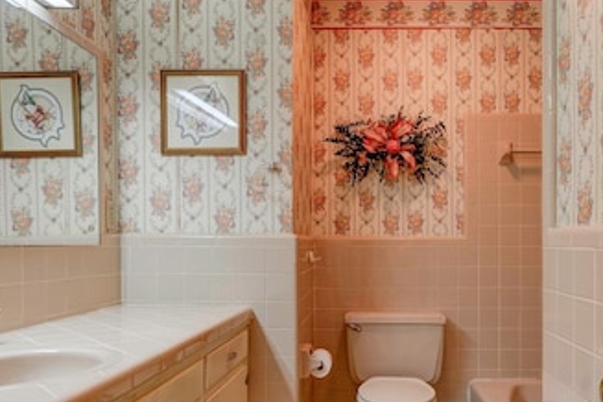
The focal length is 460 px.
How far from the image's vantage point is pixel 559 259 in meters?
0.97

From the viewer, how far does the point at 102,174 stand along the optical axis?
2.00 m

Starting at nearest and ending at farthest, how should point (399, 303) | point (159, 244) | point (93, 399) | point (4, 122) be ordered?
point (93, 399)
point (4, 122)
point (159, 244)
point (399, 303)

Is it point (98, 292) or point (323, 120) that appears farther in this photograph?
point (323, 120)

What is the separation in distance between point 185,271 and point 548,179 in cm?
148

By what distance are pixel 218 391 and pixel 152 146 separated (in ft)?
3.55

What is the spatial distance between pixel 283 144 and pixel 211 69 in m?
0.43

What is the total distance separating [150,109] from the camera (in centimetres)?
212

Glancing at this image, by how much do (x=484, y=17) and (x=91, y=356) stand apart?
2.44 metres

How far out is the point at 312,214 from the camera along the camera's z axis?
255 centimetres

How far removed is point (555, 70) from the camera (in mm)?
1049

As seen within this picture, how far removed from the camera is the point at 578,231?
2.86 feet

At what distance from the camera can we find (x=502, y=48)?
2.46m

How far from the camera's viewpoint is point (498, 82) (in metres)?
2.46

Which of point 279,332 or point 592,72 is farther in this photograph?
point 279,332

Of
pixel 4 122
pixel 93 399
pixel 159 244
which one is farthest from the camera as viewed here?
pixel 159 244

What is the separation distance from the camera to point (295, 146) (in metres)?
2.06

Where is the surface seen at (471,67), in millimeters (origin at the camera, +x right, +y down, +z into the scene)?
(956, -733, 2492)

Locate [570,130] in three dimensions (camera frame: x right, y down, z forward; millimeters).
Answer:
(612, -161, 963)

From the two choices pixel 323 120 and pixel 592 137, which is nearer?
pixel 592 137

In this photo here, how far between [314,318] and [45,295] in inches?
49.1

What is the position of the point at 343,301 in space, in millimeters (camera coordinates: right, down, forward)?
(250, 559, 2476)

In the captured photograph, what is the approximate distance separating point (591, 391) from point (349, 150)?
188 cm
